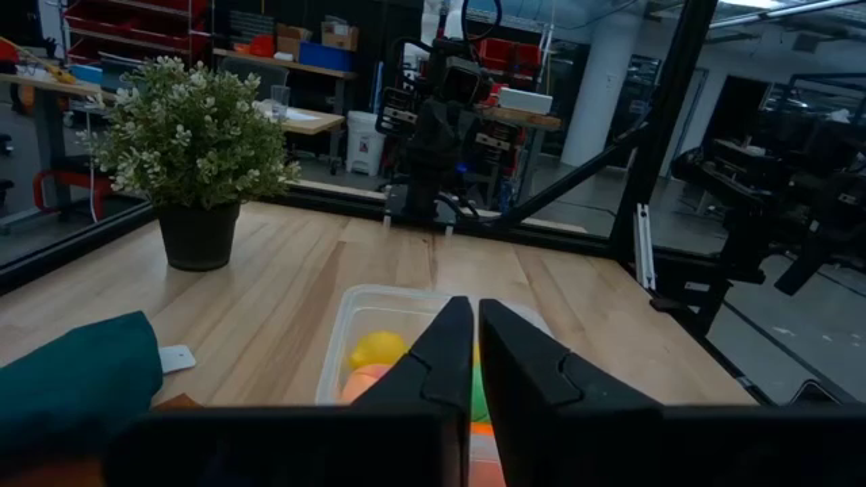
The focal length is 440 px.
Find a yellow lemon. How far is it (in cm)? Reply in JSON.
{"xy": [380, 349], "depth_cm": 35.8}
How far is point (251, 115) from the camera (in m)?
0.437
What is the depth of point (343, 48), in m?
4.334
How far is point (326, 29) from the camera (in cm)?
430.3
